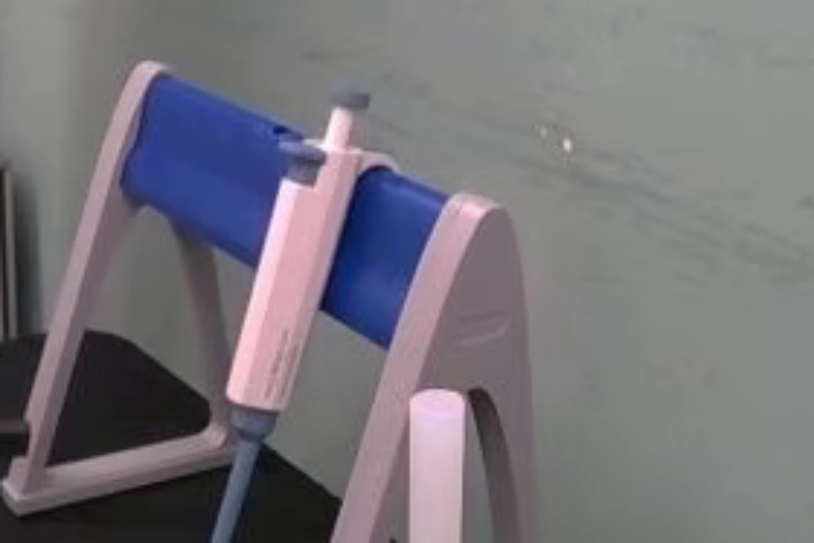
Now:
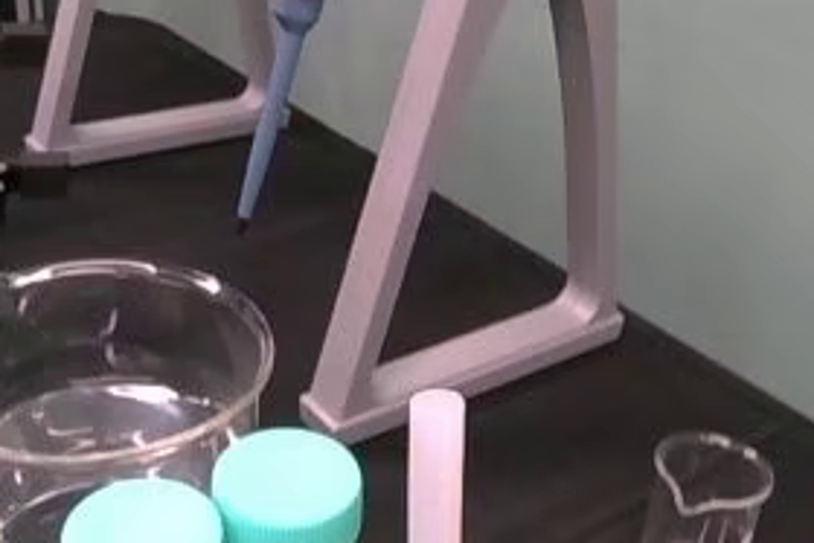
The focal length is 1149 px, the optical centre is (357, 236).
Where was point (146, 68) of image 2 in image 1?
[118, 389]
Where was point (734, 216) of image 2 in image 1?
[665, 532]
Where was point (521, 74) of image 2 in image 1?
hidden
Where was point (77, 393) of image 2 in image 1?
out of view
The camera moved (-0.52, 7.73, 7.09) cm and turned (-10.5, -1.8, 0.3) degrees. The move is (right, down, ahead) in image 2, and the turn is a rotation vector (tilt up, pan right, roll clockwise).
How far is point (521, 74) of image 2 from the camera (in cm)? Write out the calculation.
In image 1: hidden, so can't triangulate
Estimated depth ≈ 93.6 cm
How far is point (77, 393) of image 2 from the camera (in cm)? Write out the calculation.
In image 1: out of view, so can't triangulate
Estimated depth ≈ 35.1 cm
